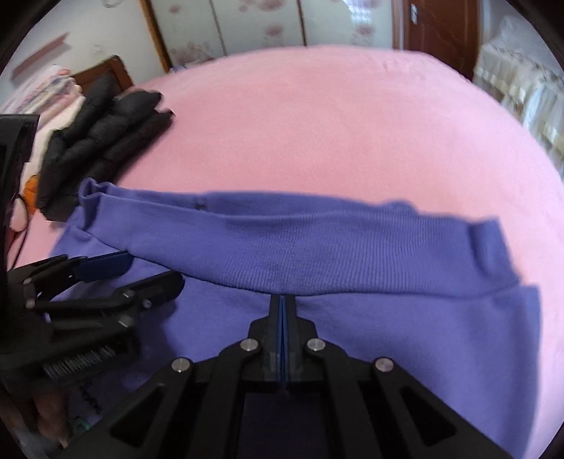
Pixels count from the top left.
Is it the surface at (432, 316) or the surface at (176, 258) that's closer to the camera? Answer: the surface at (432, 316)
What is the direct line distance between the surface at (387, 275) and the surface at (176, 258) in mm? Answer: 142 mm
Given the surface at (224, 236) and the surface at (363, 356), return the one farther from the camera. Answer: the surface at (224, 236)
How far does the camera sit from the surface at (387, 275) in mm? Answer: 116 mm
So how far away from us is the surface at (160, 250) in this picture in mm? Answer: 154 mm
The surface at (390, 279): more than 200 mm from the lens or not? Answer: no
Between the surface at (390, 279) and the surface at (224, 236), what's the distance in mm? Answer: 112 mm
Estimate the real-world distance between the surface at (432, 316) and the surface at (160, 250). (Unit: mm) Answer: 194 mm
